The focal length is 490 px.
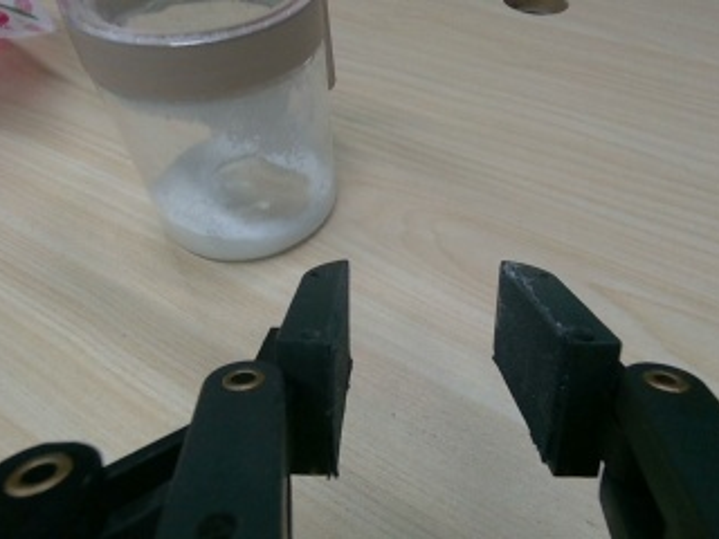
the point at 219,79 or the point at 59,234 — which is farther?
the point at 59,234

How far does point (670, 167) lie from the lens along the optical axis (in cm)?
23.8

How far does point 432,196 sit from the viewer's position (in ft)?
0.748

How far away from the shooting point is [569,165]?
24.1 cm

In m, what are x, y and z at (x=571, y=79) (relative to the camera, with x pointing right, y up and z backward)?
(0.131, 0.117, -0.293)

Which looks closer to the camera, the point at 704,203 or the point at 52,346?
the point at 52,346

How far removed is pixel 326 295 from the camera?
0.281 ft

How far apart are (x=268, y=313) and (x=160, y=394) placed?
4.6 cm

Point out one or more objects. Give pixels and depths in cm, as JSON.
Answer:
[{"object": "jar", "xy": [225, 135], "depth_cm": 15.9}]

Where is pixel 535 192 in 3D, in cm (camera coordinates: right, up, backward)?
(8.4, 3.7, -22.9)

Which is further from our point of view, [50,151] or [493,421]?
[50,151]

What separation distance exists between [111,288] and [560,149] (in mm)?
221

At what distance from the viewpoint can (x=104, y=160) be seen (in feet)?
0.821

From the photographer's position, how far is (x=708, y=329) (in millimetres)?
178

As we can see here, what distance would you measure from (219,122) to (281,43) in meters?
0.031

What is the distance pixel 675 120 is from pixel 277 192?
22.9cm

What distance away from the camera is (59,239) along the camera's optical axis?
21.6cm

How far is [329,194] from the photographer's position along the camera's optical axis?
0.210 m
